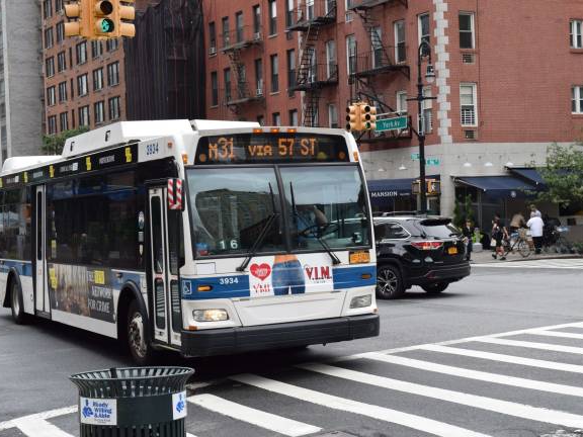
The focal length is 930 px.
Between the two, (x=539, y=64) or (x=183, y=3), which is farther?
(x=183, y=3)

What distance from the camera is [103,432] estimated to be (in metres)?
4.99

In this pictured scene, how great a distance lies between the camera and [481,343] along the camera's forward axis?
12.6 m

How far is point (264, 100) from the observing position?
173ft

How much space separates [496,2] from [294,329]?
110 feet

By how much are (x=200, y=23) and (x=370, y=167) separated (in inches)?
848

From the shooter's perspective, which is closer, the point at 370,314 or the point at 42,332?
the point at 370,314

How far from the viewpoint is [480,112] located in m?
40.5

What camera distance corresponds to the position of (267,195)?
1032 centimetres

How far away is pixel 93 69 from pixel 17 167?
205 ft

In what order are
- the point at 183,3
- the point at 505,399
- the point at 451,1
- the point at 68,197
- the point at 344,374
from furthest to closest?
the point at 183,3, the point at 451,1, the point at 68,197, the point at 344,374, the point at 505,399

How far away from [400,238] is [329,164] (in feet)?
30.0

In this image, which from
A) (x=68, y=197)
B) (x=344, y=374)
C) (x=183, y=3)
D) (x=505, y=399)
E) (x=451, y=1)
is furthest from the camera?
(x=183, y=3)

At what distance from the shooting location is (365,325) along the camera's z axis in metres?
10.6

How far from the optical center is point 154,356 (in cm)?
1092

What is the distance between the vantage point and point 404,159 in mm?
42040

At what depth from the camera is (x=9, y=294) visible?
1748 cm

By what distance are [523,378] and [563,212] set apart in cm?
3348

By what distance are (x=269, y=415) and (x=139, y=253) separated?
3388 mm

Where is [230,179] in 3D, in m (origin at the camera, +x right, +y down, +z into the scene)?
(-0.67, -0.43, 10.19)

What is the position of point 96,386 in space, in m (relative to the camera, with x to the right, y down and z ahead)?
(-1.05, 0.91, 5.02)

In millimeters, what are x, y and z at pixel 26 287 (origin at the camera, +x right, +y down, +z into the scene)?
(-4584, 1201, 16129)

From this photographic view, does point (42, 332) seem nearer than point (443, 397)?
No
